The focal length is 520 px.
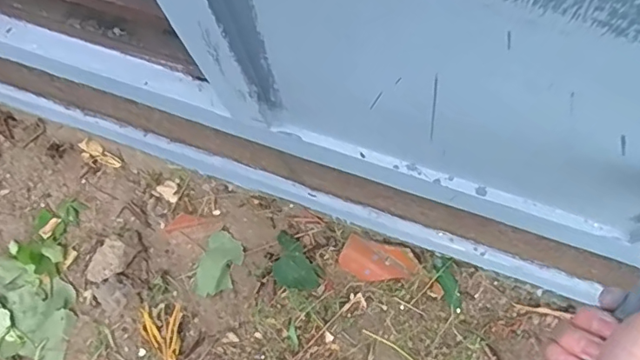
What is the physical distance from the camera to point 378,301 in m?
1.117

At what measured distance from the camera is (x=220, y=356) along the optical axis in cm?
112.7

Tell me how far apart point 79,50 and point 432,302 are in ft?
2.723

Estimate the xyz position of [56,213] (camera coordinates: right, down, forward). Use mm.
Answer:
(-615, 78, 1216)

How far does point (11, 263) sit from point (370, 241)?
82.5 centimetres

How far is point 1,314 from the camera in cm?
117.7

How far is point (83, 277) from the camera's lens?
118.4 cm

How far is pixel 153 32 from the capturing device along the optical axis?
1.972 ft

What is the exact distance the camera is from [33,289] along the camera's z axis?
1184 mm

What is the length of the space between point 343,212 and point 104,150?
633mm

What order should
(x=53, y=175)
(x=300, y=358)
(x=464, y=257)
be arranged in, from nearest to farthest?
1. (x=464, y=257)
2. (x=300, y=358)
3. (x=53, y=175)

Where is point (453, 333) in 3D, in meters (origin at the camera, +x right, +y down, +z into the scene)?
(0.283, 0.325, 1.102)

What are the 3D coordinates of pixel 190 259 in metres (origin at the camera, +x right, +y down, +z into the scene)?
(-0.296, 0.182, 1.193)

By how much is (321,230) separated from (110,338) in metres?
0.521

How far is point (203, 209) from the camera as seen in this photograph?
46.68 inches

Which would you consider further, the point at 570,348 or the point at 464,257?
the point at 464,257

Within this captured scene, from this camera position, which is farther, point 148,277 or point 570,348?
point 148,277

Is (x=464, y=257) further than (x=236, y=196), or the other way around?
(x=236, y=196)

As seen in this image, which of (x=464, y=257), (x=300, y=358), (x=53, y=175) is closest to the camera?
(x=464, y=257)

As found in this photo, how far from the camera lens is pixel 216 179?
1.183 m

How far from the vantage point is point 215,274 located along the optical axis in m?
1.152

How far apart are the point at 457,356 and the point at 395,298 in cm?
17.4

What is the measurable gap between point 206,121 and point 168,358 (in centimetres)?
66.9
